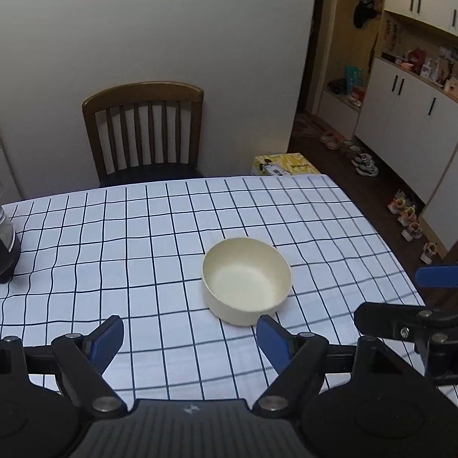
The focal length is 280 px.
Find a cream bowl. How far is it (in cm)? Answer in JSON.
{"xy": [246, 280], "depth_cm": 40.0}
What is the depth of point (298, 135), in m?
2.397
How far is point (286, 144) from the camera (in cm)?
127.0
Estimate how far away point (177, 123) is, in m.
1.065
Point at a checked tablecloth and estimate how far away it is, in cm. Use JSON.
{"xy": [125, 243], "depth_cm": 44.1}
